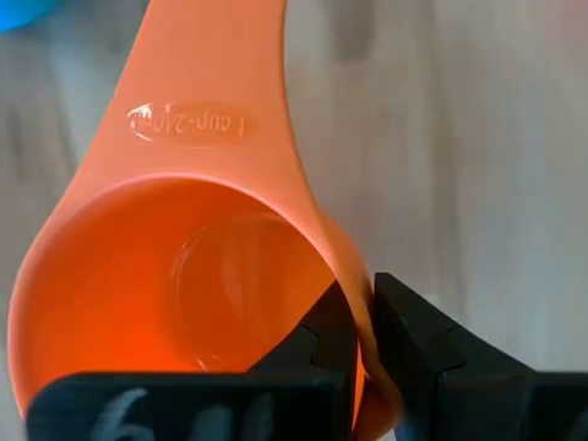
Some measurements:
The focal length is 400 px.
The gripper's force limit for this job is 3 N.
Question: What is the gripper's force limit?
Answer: The gripper's force limit is 3 N.

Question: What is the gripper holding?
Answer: The gripper is holding the rim of an orange measuring cup.

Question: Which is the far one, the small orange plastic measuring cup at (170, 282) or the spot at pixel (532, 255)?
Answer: The spot at pixel (532, 255)

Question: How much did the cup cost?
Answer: I can't tell the cup's price from the photo.

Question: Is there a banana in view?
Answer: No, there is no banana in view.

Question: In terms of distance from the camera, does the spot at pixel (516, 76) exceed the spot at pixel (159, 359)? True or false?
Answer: True

